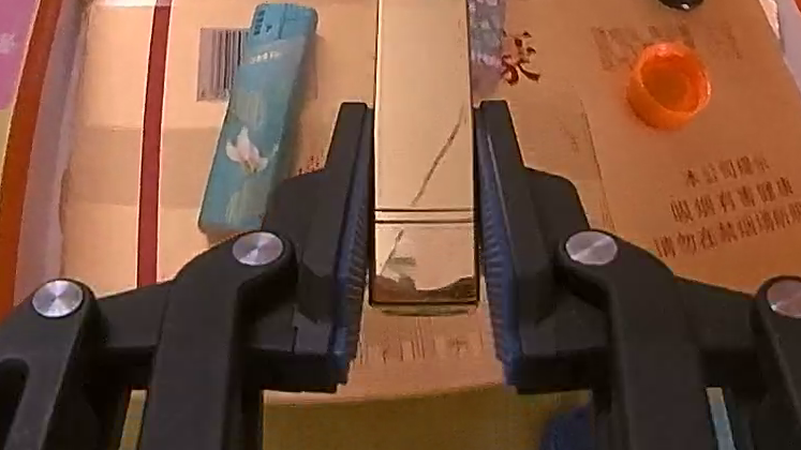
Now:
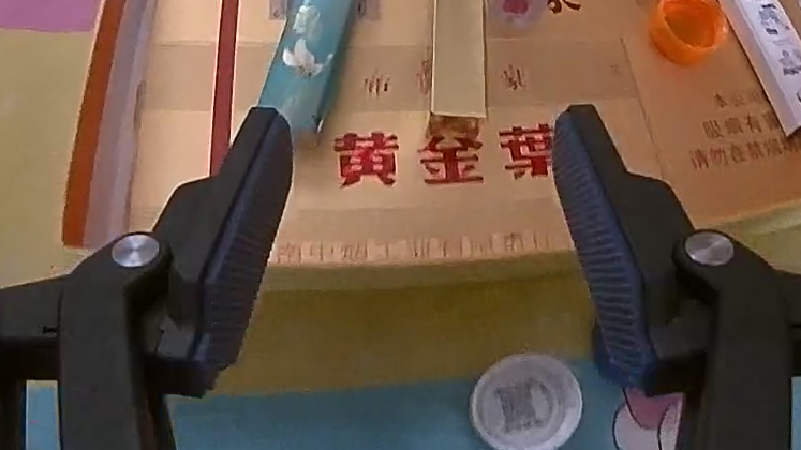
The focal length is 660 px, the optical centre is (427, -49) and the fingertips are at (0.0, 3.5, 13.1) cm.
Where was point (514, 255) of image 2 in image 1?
[458, 362]
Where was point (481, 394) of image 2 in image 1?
out of view
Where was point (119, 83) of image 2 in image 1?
[41, 172]
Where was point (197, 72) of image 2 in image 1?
[123, 161]
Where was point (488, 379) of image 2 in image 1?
out of view
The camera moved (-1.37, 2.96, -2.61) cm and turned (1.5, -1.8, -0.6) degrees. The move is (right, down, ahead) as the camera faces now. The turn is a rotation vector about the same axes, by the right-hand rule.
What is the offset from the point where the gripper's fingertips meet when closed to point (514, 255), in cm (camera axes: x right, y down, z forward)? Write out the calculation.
Match in image 1: (458, 362)
Lens distortion: too large to triangulate
Depth ≈ 15.6 cm
Right of the camera ≈ 2.2 cm
Down from the camera ≈ 7.8 cm
Offset = (right, down, depth) - fingertips = (2.2, 7.8, 15.6) - (0.0, 3.5, 13.1) = (2.2, 4.3, 2.5) cm
If I closed now, would that point be between the fingertips? no
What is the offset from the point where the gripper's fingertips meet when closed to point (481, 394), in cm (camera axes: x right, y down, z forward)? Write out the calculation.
Match in image 1: out of view, so can't triangulate
Depth ≈ 14.7 cm
Right of the camera ≈ 1.5 cm
Down from the camera ≈ 11.9 cm
Offset = (right, down, depth) - fingertips = (1.5, 11.9, 14.7) - (0.0, 3.5, 13.1) = (1.5, 8.4, 1.6) cm
If I closed now, would that point be between the fingertips? no
